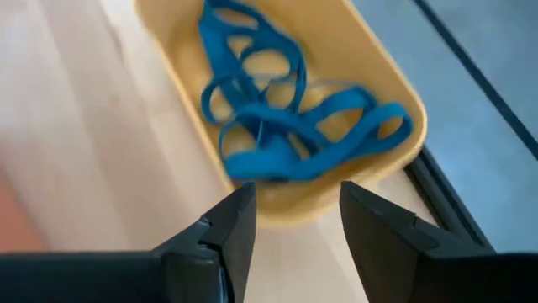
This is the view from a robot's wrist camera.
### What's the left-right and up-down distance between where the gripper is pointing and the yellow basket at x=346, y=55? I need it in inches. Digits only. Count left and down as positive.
-2.1, -2.0

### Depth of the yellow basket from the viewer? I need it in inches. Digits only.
8.8

